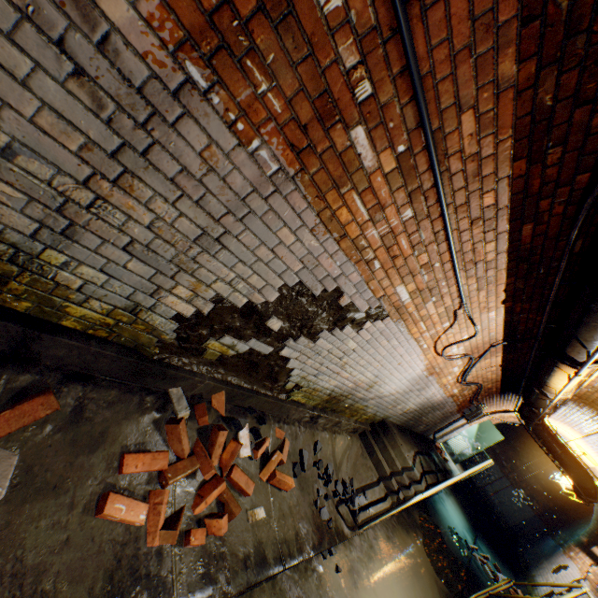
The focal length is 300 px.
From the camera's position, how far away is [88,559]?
1.66 m

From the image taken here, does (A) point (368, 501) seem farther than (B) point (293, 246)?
Yes

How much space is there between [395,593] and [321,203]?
222 inches

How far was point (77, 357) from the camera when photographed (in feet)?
6.06

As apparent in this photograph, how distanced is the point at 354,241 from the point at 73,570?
2.51 metres

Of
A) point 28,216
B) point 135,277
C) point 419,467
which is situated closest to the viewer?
point 28,216

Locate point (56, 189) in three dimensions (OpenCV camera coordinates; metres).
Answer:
(-1.04, -0.47, 1.28)

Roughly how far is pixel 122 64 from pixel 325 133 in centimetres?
88

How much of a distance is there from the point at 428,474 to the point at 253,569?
5.28 metres

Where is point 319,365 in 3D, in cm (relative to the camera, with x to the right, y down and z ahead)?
(23, 76, 339)

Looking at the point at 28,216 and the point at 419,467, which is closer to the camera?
the point at 28,216

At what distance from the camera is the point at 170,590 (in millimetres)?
1912

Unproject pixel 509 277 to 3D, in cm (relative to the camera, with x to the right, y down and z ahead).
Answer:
(220, -22, 312)

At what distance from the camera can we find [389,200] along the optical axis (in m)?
1.97

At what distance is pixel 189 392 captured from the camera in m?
2.60

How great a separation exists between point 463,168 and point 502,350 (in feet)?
14.2

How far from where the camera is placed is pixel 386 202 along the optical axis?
1976mm

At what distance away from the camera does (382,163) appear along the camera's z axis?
5.72ft

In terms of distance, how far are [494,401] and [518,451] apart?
34.9ft

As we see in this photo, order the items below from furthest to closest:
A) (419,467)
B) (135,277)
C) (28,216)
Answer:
(419,467) → (135,277) → (28,216)

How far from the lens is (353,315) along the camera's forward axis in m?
2.87

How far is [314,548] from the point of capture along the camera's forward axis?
10.8 feet

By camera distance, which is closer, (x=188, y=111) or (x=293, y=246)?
(x=188, y=111)
